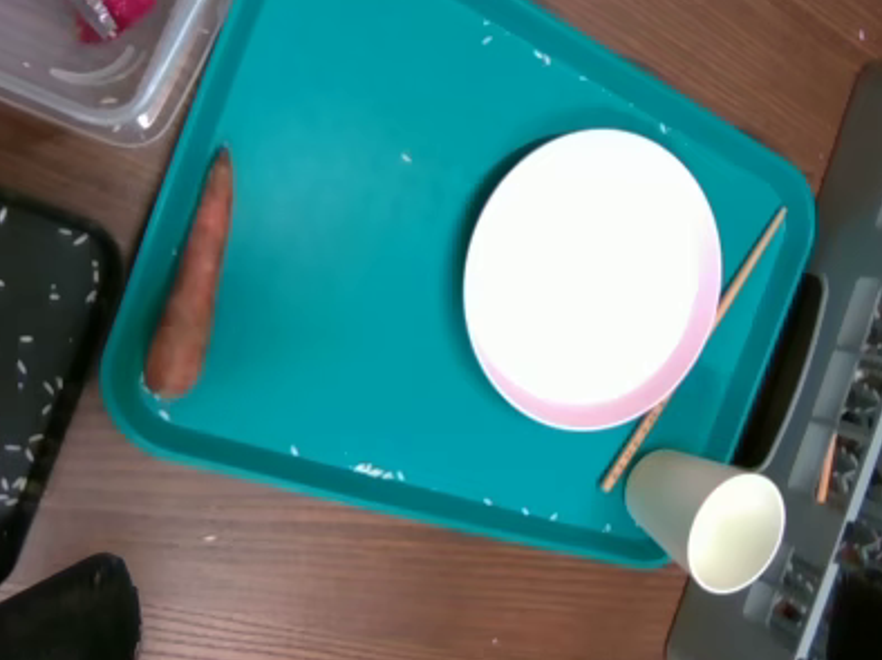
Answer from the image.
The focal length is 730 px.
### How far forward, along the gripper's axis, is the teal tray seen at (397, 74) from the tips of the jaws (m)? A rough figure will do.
0.35 meters

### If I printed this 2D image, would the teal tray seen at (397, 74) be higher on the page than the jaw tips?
yes

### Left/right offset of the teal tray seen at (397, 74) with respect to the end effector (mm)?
left: 49 millimeters

